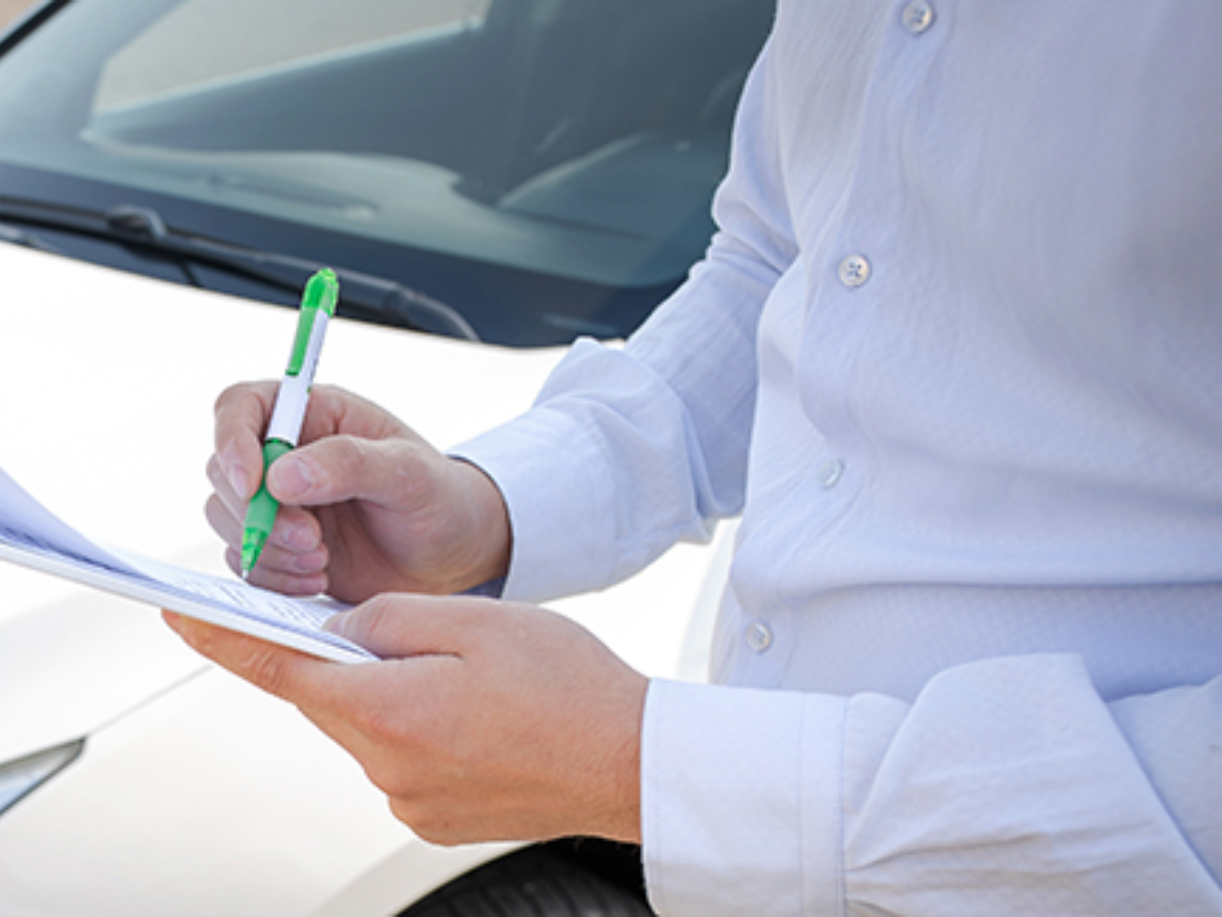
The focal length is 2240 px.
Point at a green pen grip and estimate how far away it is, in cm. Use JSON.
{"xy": [261, 509], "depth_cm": 96.2}
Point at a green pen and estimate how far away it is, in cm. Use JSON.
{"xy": [289, 407], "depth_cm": 98.7}
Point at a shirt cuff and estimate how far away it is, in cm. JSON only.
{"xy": [546, 506], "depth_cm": 102.2}
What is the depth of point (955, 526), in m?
0.858
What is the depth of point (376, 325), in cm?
141.9
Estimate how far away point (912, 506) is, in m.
0.869
